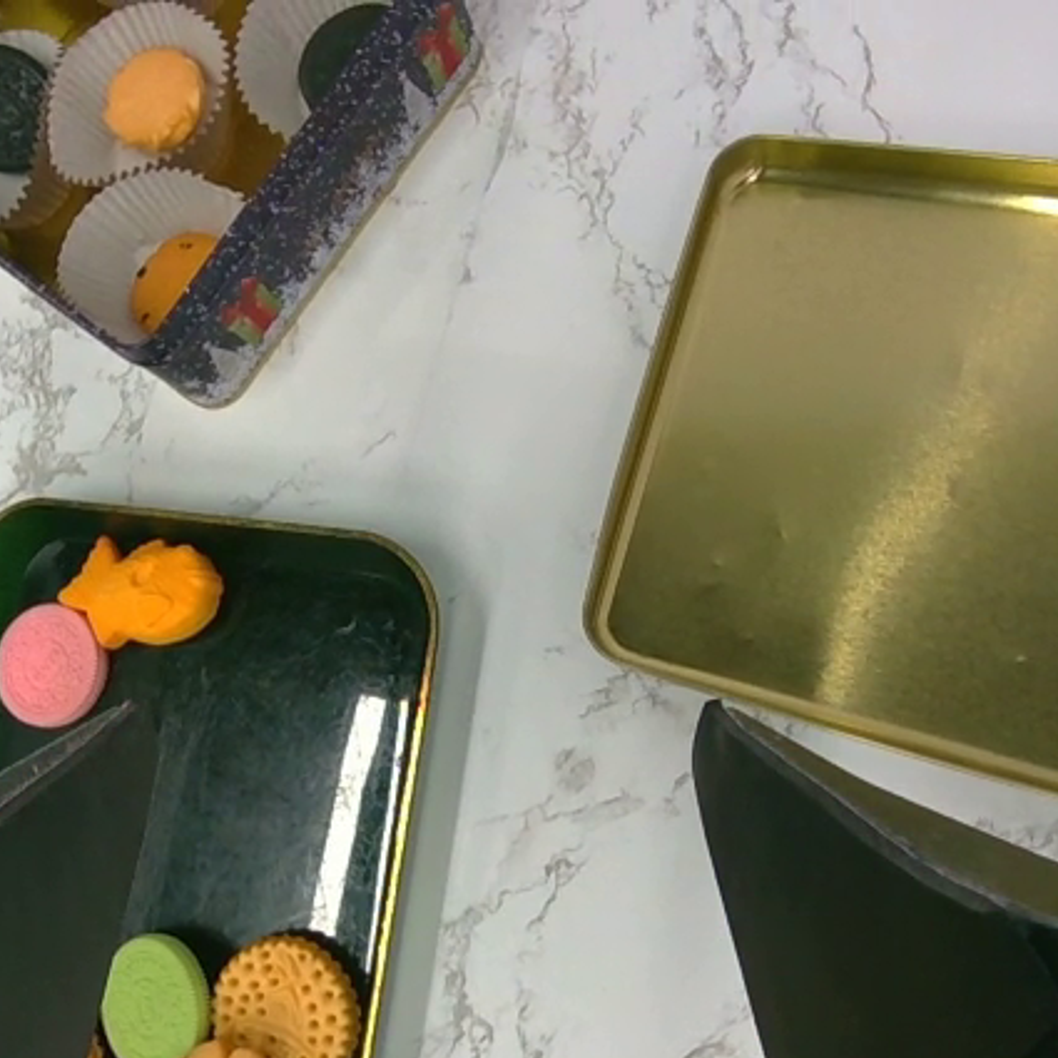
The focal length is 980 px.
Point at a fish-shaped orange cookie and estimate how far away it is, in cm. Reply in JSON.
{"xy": [155, 596], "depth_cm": 32.9}
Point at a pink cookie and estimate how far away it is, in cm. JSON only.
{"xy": [51, 665], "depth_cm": 34.9}
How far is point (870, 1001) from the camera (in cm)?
9.1
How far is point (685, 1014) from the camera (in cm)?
28.3
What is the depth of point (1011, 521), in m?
0.275
